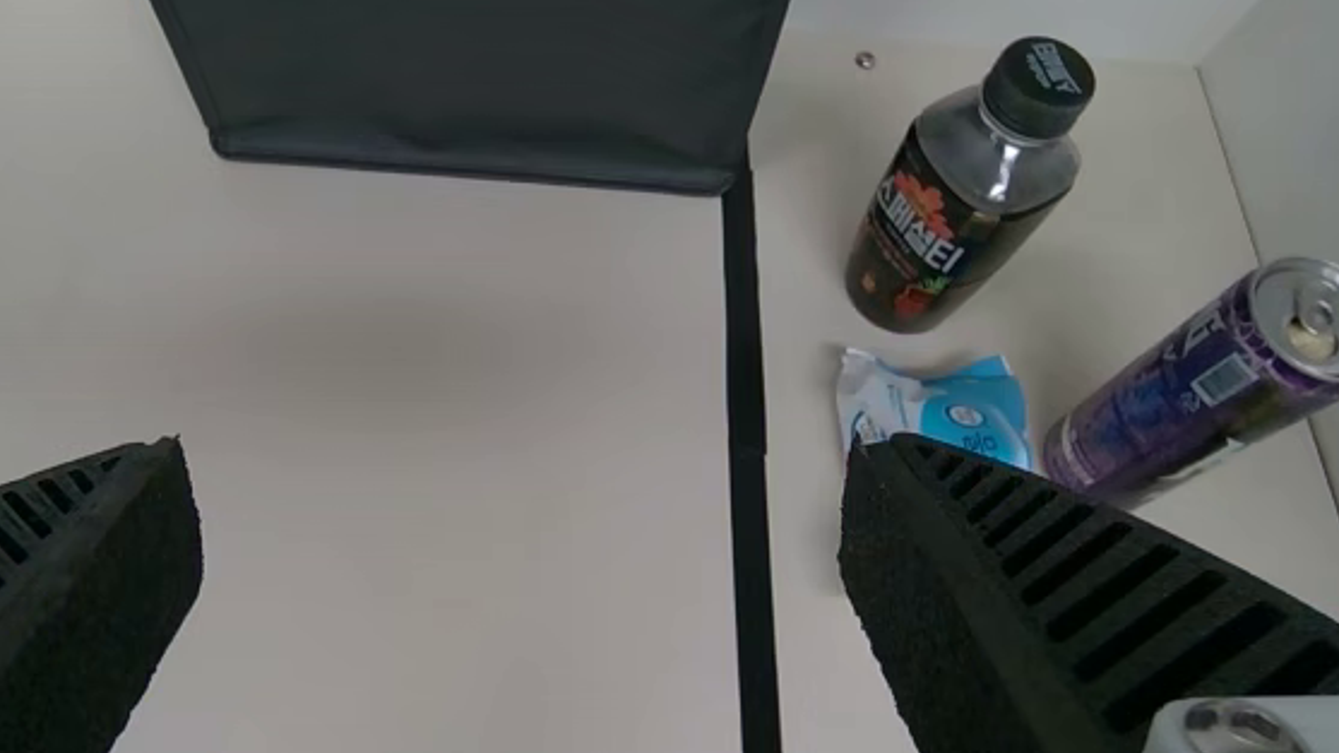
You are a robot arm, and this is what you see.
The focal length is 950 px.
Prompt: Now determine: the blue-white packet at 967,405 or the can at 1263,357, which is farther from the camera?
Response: blue-white packet

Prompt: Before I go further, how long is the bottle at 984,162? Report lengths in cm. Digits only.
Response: 16.3

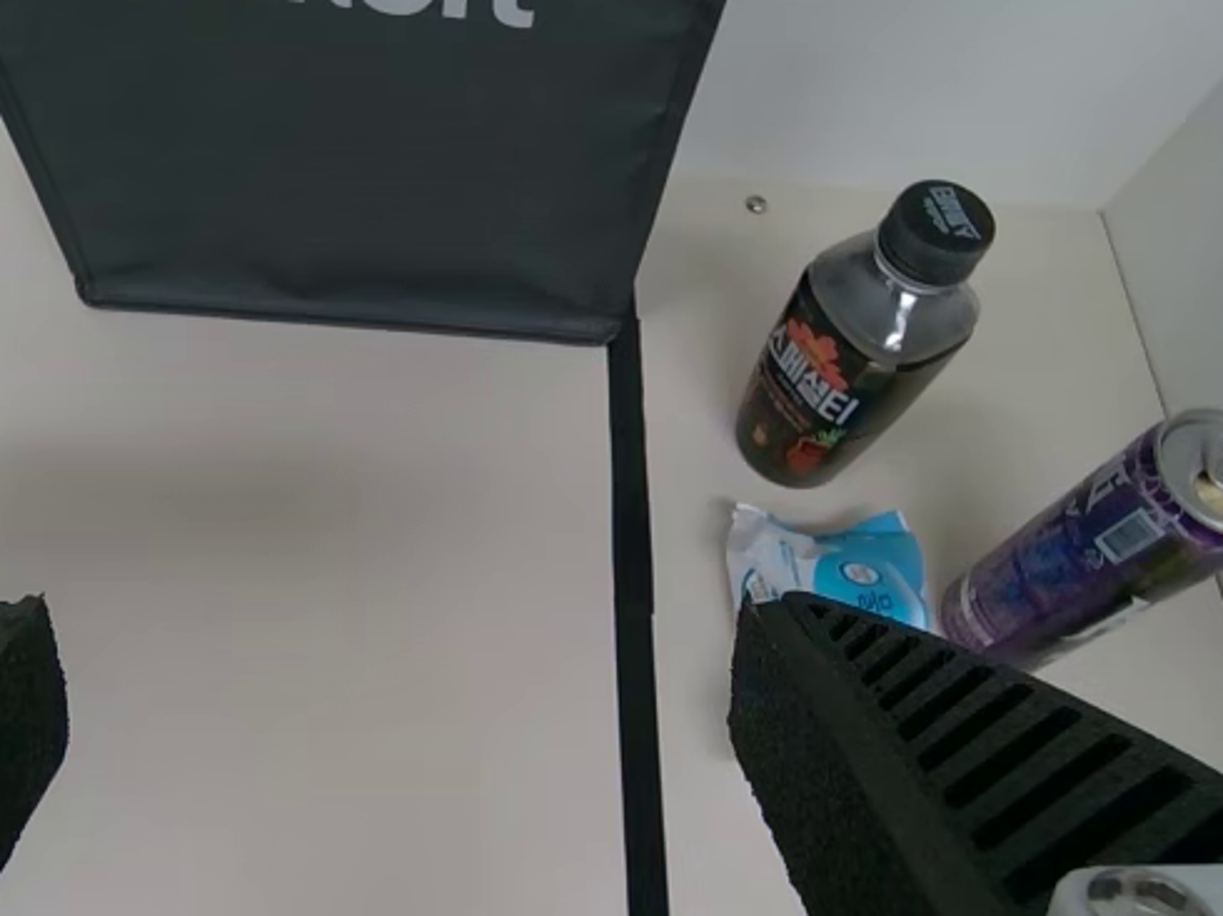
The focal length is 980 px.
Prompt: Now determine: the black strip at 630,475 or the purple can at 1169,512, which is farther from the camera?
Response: black strip

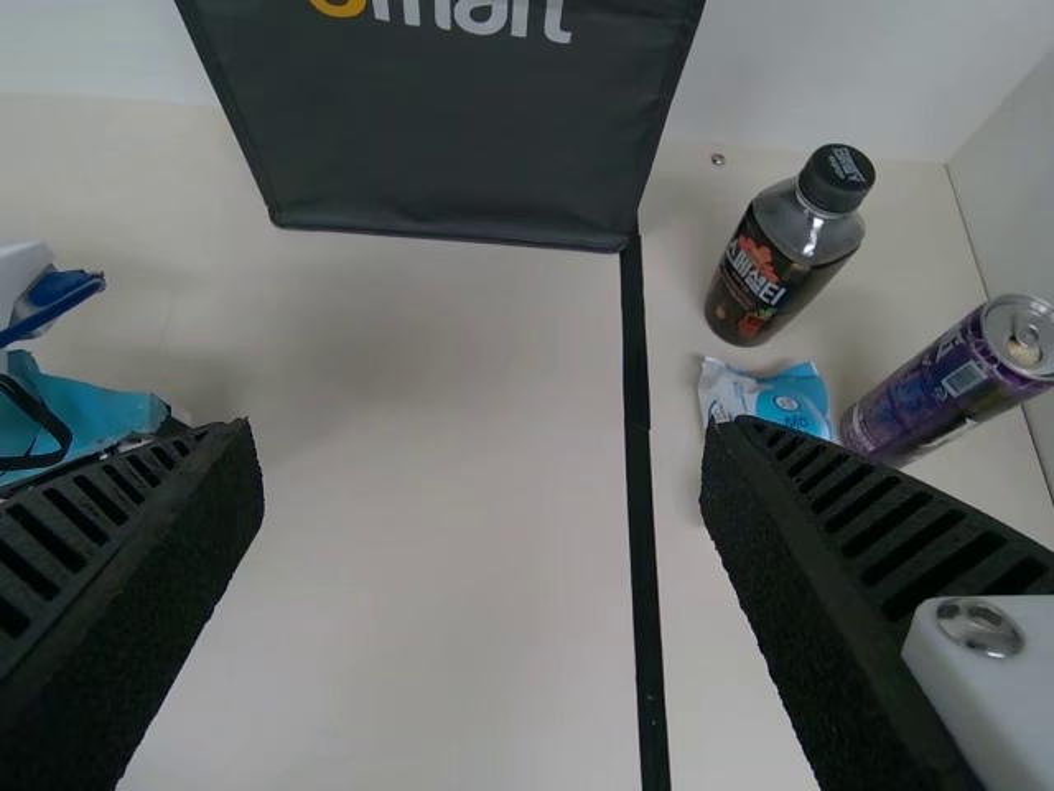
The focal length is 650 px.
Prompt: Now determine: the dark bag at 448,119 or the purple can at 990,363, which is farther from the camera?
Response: dark bag

